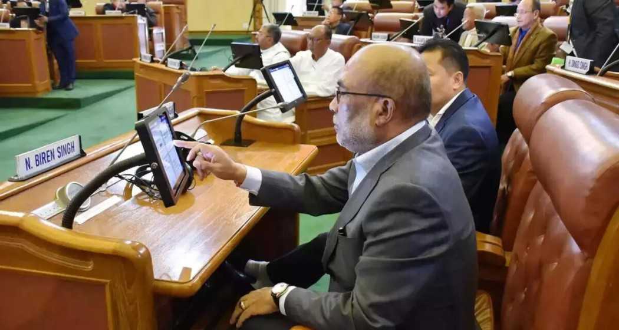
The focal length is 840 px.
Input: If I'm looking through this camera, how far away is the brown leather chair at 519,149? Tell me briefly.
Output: Roughly 2.78 meters.
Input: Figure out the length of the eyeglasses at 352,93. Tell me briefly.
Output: Maybe 0.15 meters.
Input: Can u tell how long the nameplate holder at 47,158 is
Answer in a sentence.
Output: It's 0.26 meters long.
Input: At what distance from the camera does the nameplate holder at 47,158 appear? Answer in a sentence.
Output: The nameplate holder at 47,158 sits about 2.69 meters away.
